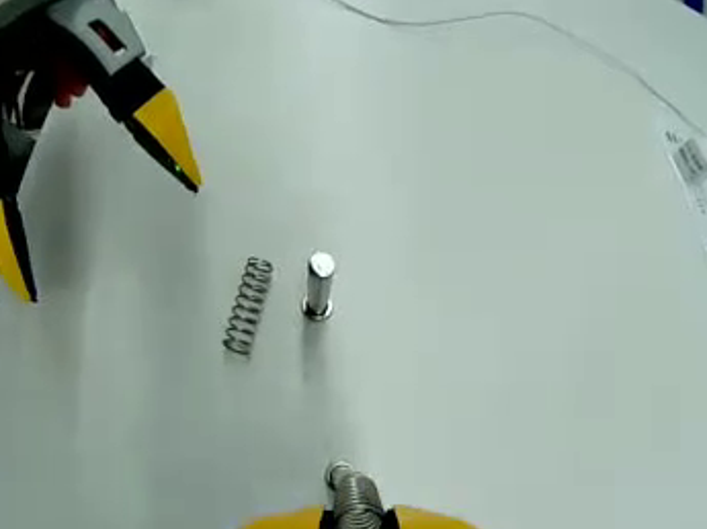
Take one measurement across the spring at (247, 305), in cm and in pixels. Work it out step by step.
Actual span ≈ 5.3 cm
Edges: (235, 351), (261, 258)
Span in pixels = √((261 − 235)² + (351 − 258)²) = 97 px
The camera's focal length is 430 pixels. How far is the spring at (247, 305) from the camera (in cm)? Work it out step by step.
Depth = focal length × actual span / span in pixels = 430 × 5.3 / 97 = 23.5 cm
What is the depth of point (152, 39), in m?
0.299
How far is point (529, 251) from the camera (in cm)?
26.9
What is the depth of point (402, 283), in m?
0.250
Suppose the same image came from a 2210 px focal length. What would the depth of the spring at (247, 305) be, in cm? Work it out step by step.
Depth = focal length × actual span / span in pixels = 2210 × 5.3 / 97 = 120.8 cm
